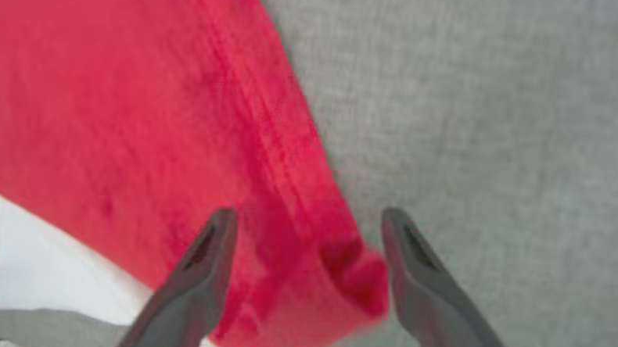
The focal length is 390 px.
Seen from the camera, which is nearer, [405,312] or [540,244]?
[405,312]

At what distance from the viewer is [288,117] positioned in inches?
4.75

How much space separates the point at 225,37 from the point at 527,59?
8.9 cm

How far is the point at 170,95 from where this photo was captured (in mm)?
122

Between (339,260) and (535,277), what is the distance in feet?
0.205

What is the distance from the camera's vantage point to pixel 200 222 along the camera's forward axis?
12.7 centimetres

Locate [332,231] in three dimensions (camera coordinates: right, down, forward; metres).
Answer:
(0.007, 0.019, 0.123)

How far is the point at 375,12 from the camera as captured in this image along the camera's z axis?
11.6cm

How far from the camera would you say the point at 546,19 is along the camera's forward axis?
4.41 inches

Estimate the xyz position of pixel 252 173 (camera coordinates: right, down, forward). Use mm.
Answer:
(-18, 0, 122)

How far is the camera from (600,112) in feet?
0.369

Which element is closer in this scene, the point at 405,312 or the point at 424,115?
the point at 405,312

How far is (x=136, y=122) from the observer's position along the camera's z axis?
0.412 feet

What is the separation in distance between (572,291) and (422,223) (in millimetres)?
52

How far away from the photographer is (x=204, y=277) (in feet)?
0.262

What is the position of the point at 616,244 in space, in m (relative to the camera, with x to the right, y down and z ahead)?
(0.095, 0.022, 0.115)

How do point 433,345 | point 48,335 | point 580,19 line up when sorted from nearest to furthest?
point 433,345
point 580,19
point 48,335

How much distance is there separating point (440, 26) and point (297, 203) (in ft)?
0.224

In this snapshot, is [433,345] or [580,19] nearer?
[433,345]

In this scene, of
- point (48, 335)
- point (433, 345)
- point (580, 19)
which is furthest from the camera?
point (48, 335)

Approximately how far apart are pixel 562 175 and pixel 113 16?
0.482 feet

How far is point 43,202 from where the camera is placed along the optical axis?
0.436ft

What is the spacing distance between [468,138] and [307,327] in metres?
0.082
